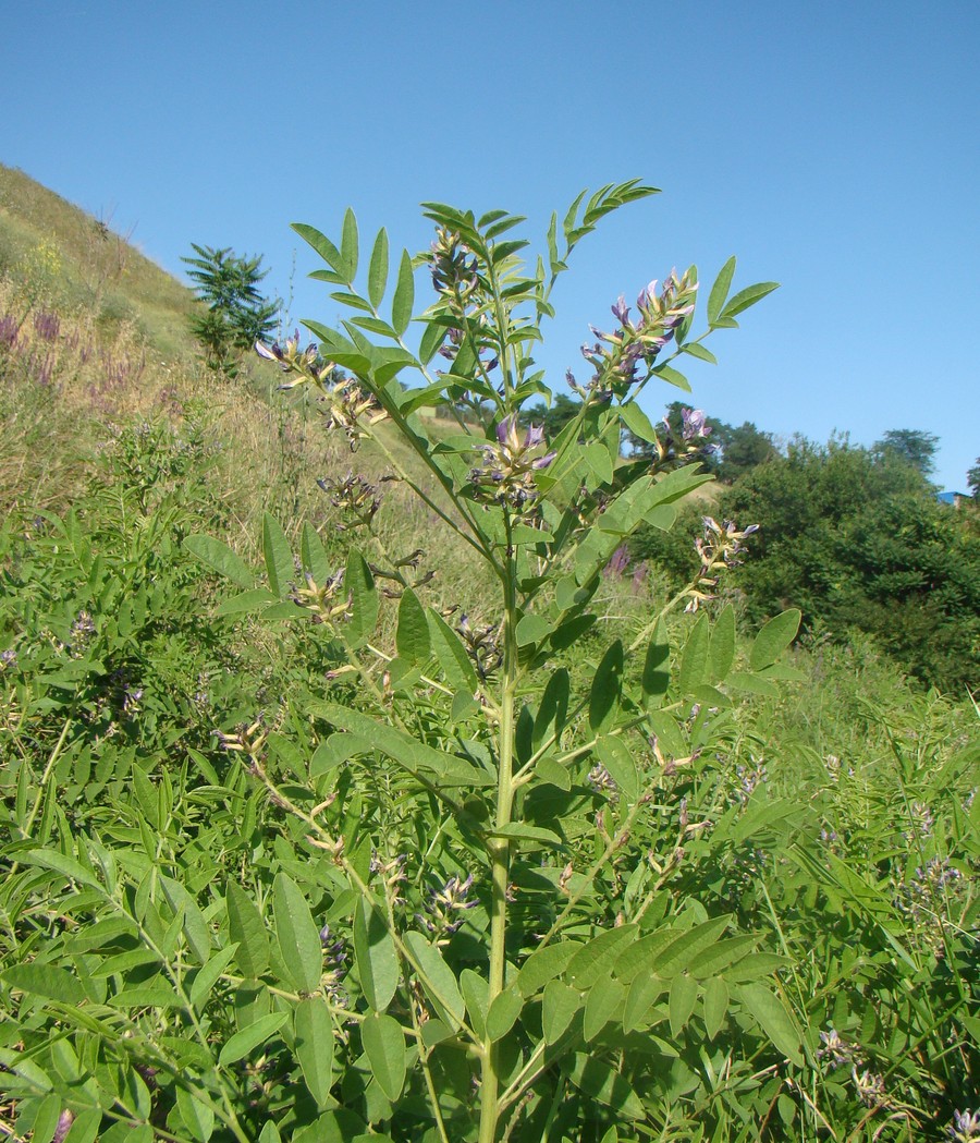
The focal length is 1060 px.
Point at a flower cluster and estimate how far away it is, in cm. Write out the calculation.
Pixel: (637, 333)
Edges: (583, 396), (690, 272)
Apparent span = sqrt((690 - 583)^2 + (396 - 272)^2) = 164 px
True span: about 5.5 cm
Distance = focal length * true span / apparent span = 1060 * 5.5 / 164 = 35.5 cm
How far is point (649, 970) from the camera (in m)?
0.295
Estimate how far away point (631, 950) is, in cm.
29.5
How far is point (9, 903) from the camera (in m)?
0.375
